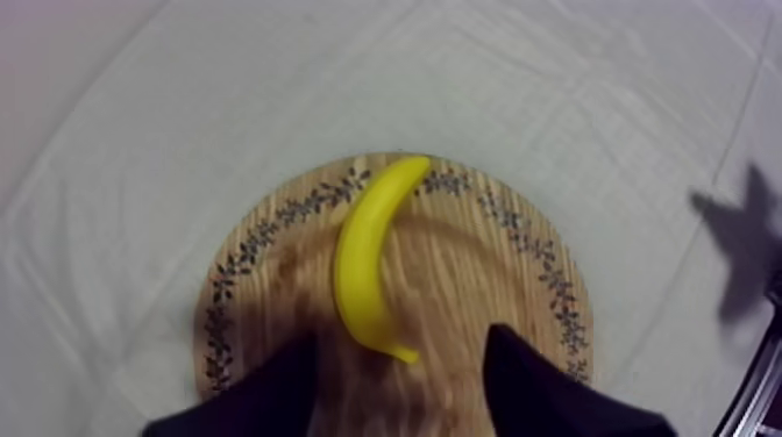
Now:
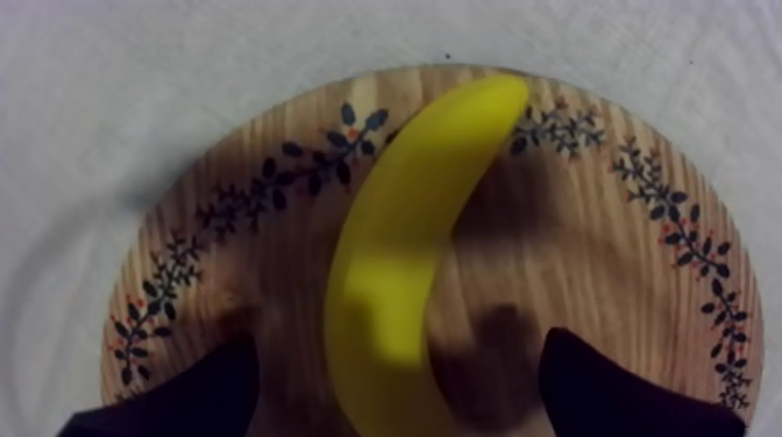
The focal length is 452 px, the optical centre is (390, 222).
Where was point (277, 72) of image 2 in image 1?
[320, 151]
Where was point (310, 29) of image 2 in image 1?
[337, 132]
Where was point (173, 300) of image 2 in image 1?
[255, 254]
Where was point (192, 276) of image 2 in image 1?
[268, 242]
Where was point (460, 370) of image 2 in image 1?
[398, 299]
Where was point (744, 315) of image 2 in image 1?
[570, 284]
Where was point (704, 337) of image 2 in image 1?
[543, 295]
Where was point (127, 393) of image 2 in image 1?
[214, 308]
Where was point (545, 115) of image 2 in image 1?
[442, 175]
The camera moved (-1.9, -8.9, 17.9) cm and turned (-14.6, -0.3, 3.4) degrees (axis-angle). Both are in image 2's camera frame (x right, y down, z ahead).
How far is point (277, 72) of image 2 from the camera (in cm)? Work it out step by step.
Match in image 1: (320, 151)
Lens distortion: too large to triangulate
Depth ≈ 16.9 cm
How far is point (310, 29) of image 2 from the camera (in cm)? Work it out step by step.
Match in image 1: (337, 132)
Lens distortion: too large to triangulate
Depth ≈ 16.8 cm
